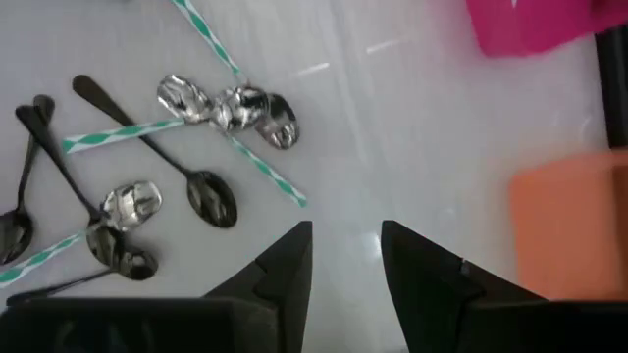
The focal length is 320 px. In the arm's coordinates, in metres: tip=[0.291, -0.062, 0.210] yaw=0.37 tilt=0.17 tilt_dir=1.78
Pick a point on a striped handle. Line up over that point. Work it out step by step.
Striped handle: at (18, 271)
Where the gripper would land: (320, 156)
Gap right in the picture ≈ -0.311 m
Gap up in the picture ≈ -0.118 m
Picture right, in the arm's axes = (cos(yaw), sin(yaw)) = (cos(0.37), sin(0.37)) = (0.932, 0.362)
Picture up, in the arm's axes = (-sin(yaw), cos(yaw)) = (-0.362, 0.932)
Move = gap right × picture right + gap up × picture up = -0.311 × (0.932, 0.362) + (-0.118) × (-0.362, 0.932) = (-0.247, -0.223) m
New position = tip + move = (0.291, -0.062) + (-0.247, -0.223) = (0.044, -0.285) m
Length of the move = √((-0.247)² + (-0.223)²) = 0.333 m
Lined up before moving (within 0.02 m)? 0.333 ≥ 0.02, so no
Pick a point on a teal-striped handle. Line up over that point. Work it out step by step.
Teal-striped handle: at (81, 142)
Where the gripper would land: (320, 156)
Gap right in the picture ≈ -0.230 m
Gap up in the picture ≈ 0.014 m
Picture right, in the arm's axes = (cos(yaw), sin(yaw)) = (cos(0.37), sin(0.37)) = (0.932, 0.362)
Picture up, in the arm's axes = (-sin(yaw), cos(yaw)) = (-0.362, 0.932)
Move = gap right × picture right + gap up × picture up = -0.230 × (0.932, 0.362) + 0.014 × (-0.362, 0.932) = (-0.219, -0.070) m
New position = tip + move = (0.291, -0.062) + (-0.219, -0.070) = (0.072, -0.132) m
Length of the move = √((-0.219)² + (-0.070)²) = 0.230 m
Lined up before moving (within 0.02 m)? 0.230 ≥ 0.02, so no
